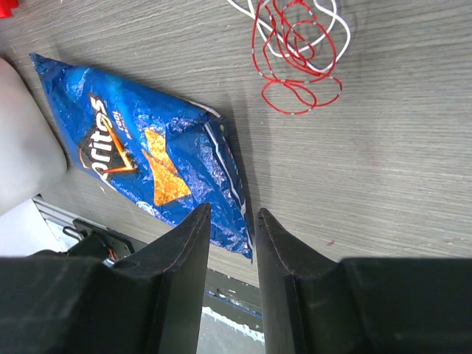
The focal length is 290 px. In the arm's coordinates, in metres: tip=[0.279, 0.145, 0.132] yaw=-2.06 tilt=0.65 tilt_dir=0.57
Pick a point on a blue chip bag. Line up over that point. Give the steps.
Blue chip bag: at (155, 145)
Where the gripper would land: (314, 133)
Gap right in the picture ≈ -0.160 m
Gap up in the picture ≈ -0.043 m
Picture right, in the arm's axes = (cos(yaw), sin(yaw)) = (cos(-2.06), sin(-2.06)) = (-0.470, -0.883)
Picture up, in the arm's axes = (-sin(yaw), cos(yaw)) = (0.883, -0.470)
Move = gap right × picture right + gap up × picture up = -0.160 × (-0.470, -0.883) + (-0.043) × (0.883, -0.470) = (0.037, 0.161) m
New position = tip + move = (0.279, 0.145) + (0.037, 0.161) = (0.316, 0.306) m
Distance to move = √(0.037² + 0.161²) = 0.165 m
Lined up before moving (within 0.02 m)? 0.165 ≥ 0.02, so no
